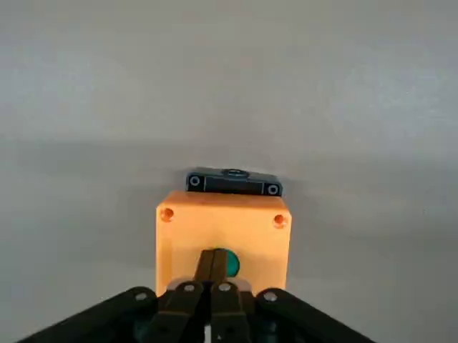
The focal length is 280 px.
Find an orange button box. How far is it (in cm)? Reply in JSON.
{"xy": [222, 240], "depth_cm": 15.9}
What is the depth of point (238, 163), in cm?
22.8
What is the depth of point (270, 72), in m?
0.216
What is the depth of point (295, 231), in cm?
23.5
